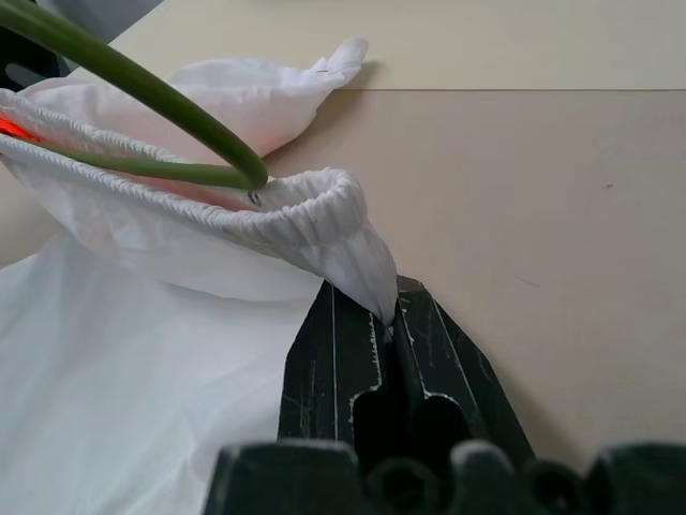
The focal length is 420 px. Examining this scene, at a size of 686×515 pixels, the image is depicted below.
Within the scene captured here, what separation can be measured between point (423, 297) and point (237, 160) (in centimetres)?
3.7

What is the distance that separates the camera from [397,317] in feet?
0.22

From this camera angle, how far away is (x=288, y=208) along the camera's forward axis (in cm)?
6.6

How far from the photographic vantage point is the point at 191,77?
24.4cm

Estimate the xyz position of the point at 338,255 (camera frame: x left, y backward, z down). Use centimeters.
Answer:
(0.0, -6.8, 0.0)

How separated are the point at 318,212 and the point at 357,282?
13mm

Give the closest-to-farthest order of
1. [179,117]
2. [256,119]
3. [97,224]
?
[179,117] → [97,224] → [256,119]

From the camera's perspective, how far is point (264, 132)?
0.741 feet

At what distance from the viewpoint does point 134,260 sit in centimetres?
17.9

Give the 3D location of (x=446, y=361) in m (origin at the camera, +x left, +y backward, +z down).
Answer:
(-0.016, -0.061, 0.016)

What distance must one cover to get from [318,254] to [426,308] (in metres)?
0.02

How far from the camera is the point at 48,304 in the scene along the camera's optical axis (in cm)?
25.3

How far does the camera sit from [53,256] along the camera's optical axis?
265 millimetres

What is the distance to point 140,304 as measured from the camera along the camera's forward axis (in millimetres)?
204

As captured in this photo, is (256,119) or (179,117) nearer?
(179,117)

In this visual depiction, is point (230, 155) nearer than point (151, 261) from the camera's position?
Yes

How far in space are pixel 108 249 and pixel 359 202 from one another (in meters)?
0.15

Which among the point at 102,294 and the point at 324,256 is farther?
the point at 102,294

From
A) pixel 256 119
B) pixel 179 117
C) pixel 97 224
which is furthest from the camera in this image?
pixel 256 119

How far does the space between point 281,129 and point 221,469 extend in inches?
8.11

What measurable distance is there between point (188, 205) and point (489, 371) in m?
0.06

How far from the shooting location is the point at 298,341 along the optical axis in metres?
0.06

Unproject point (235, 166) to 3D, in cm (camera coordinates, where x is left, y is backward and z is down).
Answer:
(1.7, -6.9, -1.4)
